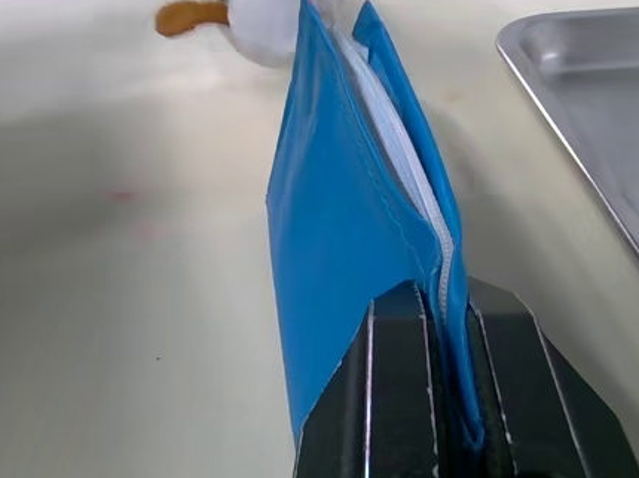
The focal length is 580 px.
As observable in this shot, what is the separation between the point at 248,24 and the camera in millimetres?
248

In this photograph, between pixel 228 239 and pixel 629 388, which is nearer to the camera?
pixel 629 388

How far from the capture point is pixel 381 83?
146mm

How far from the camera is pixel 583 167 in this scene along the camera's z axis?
0.733ft

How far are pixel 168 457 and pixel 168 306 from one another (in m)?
0.056

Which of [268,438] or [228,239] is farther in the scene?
[228,239]

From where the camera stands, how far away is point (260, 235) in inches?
8.57

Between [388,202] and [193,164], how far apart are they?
16.8 cm

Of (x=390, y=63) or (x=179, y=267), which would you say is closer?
(x=390, y=63)

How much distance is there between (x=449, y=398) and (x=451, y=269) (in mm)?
21

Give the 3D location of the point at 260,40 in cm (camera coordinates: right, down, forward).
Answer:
(-2.4, -8.3, 25.0)

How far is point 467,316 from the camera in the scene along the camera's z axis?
0.072 m

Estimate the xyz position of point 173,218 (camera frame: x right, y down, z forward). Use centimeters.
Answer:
(-5.6, -0.7, 23.1)

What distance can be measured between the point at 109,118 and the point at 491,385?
0.917 ft

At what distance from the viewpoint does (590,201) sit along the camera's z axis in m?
0.220

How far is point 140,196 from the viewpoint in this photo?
24.4cm

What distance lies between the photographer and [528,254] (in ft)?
0.645

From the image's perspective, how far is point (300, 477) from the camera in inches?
2.36

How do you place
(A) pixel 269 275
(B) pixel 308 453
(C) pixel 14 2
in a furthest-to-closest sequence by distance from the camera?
(C) pixel 14 2 → (A) pixel 269 275 → (B) pixel 308 453

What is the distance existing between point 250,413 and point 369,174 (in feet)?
0.246

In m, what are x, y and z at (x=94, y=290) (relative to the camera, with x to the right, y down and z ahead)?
(-0.075, 0.017, 0.202)

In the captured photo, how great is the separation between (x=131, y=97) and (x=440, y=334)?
0.283m

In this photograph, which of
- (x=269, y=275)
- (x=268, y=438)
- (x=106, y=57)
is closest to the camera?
(x=268, y=438)
